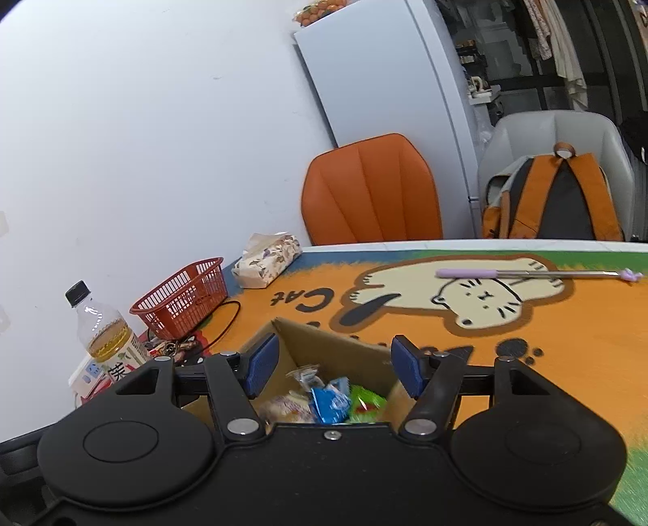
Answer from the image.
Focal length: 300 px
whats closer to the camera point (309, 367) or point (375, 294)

point (309, 367)

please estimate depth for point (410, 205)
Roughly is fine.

1001 mm

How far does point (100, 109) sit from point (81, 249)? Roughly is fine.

358 mm

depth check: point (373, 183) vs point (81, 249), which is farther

point (373, 183)

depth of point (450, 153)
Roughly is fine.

961 mm

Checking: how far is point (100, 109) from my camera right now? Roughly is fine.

515 mm

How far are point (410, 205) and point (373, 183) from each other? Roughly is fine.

155 mm

